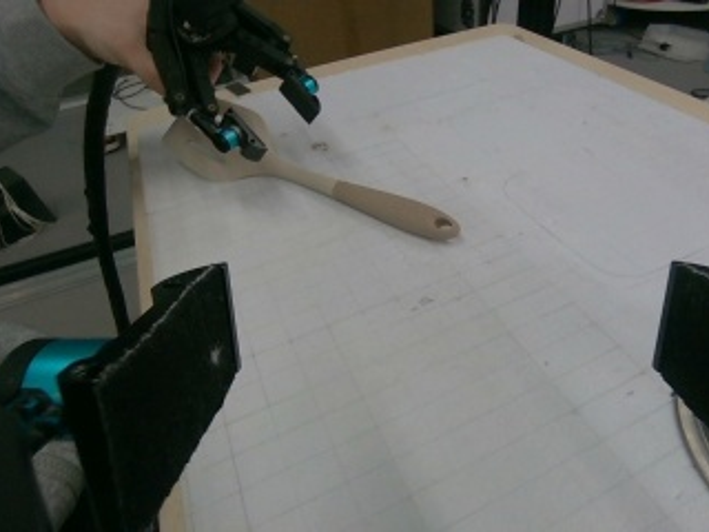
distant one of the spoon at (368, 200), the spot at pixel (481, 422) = spoon at (368, 200)
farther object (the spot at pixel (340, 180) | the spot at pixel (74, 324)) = spot at pixel (74, 324)
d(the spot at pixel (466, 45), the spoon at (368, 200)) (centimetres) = 41.5
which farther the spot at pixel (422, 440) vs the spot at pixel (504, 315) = spot at pixel (504, 315)
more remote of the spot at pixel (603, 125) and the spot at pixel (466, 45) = spot at pixel (466, 45)
